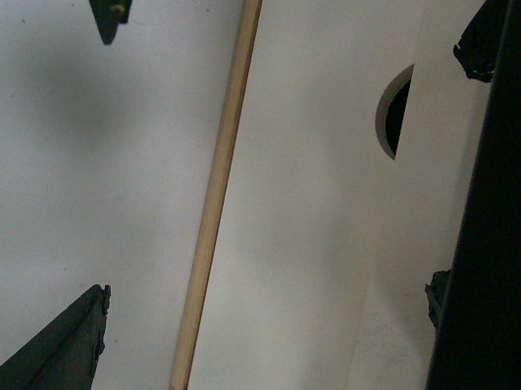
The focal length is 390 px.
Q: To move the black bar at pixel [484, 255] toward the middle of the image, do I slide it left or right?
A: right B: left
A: B: left
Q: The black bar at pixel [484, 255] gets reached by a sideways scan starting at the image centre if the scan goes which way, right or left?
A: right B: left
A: A: right
